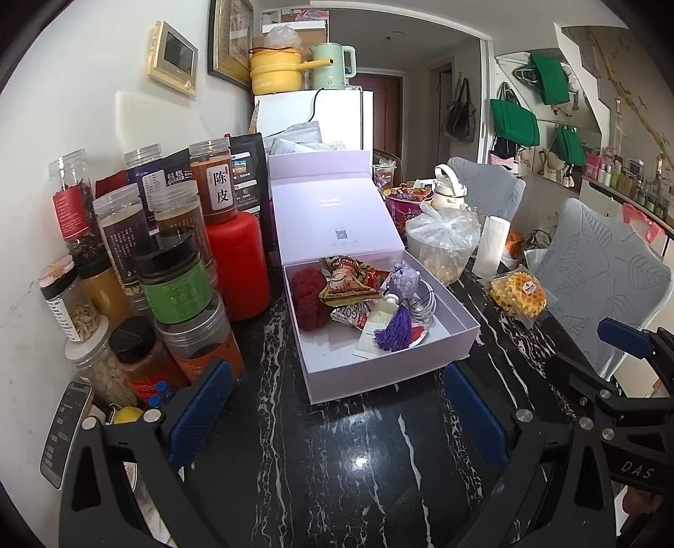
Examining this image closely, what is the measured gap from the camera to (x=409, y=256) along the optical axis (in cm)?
44.5

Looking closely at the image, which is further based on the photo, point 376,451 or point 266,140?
point 266,140

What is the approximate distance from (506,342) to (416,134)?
3.528 metres

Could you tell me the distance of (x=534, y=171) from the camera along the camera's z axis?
5.406 feet

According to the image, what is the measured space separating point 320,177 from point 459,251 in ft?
1.066

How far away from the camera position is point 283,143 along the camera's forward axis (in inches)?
23.51

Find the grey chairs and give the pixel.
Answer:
(603,270)

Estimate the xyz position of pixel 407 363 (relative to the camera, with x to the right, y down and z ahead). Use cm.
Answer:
(8.2, 9.0, 28.0)

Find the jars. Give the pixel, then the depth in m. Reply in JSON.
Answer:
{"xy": [177, 287], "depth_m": 0.203}

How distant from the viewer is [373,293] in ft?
1.154

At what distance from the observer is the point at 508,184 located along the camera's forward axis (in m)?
0.636

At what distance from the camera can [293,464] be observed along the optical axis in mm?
211

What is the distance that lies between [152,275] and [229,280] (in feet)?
0.514

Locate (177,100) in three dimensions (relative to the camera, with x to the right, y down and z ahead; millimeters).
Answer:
(-379, -442, 412)

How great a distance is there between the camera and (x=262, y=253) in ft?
1.252

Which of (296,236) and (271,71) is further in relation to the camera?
(271,71)

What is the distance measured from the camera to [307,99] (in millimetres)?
868

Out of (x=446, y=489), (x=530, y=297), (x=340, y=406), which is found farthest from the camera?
(x=530, y=297)

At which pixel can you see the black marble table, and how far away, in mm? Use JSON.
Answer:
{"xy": [337, 464], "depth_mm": 212}

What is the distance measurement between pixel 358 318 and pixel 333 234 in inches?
6.66
